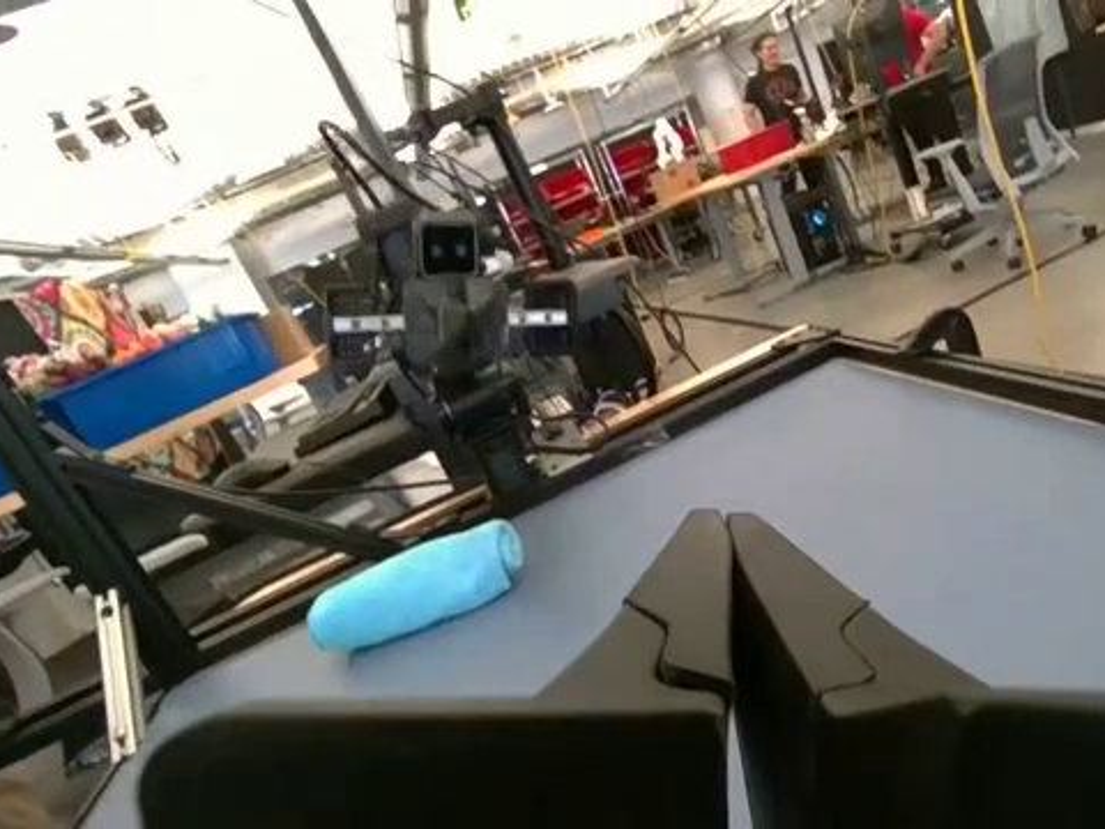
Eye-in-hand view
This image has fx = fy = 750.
How long is the towel at its longest point?
Options: 18 cm | 39 cm | 9 cm
=> 18 cm
Please work out how wide the towel is.
Options: 9 cm | 6 cm
=> 6 cm
